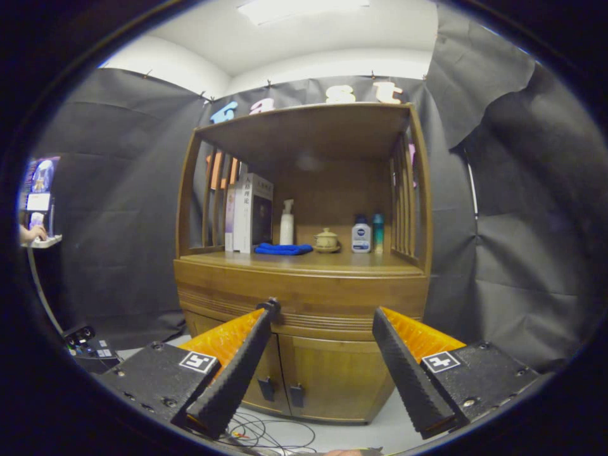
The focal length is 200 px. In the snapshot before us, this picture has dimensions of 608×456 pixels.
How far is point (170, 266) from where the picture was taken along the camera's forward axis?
1177 mm

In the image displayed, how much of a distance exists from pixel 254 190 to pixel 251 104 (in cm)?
114.5

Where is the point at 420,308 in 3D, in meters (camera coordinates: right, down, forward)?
(0.201, 0.162, 0.287)

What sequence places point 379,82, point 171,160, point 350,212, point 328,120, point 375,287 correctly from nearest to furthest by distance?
point 375,287 → point 328,120 → point 350,212 → point 379,82 → point 171,160

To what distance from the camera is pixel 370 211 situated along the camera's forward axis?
662 millimetres

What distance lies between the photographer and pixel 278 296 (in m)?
0.352

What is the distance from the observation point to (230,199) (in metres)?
0.635

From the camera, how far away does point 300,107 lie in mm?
392

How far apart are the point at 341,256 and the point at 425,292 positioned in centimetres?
29.2

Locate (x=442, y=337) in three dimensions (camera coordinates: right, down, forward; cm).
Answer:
(7.5, 7.1, 7.7)

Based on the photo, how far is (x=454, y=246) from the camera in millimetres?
762

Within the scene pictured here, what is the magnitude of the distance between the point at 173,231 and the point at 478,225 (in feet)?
5.992

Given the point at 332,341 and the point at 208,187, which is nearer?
the point at 332,341

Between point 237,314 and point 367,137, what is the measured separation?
603mm

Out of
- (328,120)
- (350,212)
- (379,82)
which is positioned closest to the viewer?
(328,120)

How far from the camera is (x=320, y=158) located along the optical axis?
698 mm

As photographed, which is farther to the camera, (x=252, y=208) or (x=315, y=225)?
(x=315, y=225)

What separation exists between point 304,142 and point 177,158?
1199mm

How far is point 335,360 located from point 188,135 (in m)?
1.823

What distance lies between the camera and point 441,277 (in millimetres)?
780

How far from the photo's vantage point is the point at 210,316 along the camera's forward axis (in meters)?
0.395

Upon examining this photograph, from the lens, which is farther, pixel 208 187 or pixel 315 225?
pixel 315 225

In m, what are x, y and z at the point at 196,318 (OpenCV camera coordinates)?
(-0.280, 0.259, 0.413)
